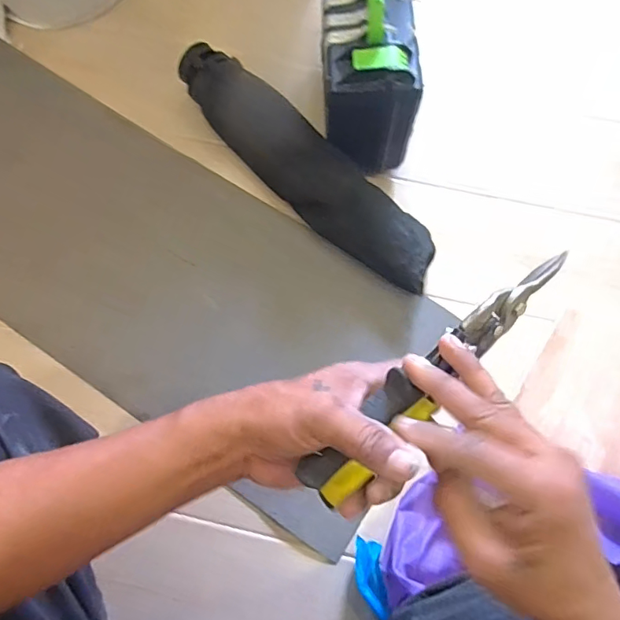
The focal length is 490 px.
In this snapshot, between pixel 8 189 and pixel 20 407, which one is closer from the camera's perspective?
pixel 20 407

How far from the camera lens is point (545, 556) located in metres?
0.245

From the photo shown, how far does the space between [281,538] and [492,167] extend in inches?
29.64

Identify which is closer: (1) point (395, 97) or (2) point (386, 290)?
(1) point (395, 97)

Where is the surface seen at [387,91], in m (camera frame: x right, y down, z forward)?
(0.104, -0.292, 0.652)

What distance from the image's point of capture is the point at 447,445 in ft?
0.907

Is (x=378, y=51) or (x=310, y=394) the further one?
(x=378, y=51)

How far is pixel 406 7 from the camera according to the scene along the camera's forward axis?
68.6 centimetres

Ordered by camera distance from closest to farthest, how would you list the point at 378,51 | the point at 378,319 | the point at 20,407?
the point at 20,407
the point at 378,51
the point at 378,319

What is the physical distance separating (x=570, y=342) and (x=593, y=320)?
5.7cm

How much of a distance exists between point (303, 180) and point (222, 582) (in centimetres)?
59.5

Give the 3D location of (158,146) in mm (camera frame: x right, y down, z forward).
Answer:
(-252, -272, 813)

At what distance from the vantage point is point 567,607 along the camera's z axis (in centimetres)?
24.5

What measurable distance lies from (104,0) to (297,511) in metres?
0.971

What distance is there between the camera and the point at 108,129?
842 millimetres

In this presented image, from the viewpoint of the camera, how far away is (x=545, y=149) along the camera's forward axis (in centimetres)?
95.3

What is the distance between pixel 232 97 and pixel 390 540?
70.2cm

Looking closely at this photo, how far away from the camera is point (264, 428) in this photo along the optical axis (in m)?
0.302

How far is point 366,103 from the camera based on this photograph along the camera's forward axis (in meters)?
0.670

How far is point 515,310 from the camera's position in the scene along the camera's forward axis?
344 mm

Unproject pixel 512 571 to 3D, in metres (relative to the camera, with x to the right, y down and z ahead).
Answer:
(0.104, 0.134, 0.251)

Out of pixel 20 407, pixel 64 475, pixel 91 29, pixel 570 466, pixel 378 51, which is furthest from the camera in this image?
pixel 91 29

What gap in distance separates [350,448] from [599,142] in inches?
36.86
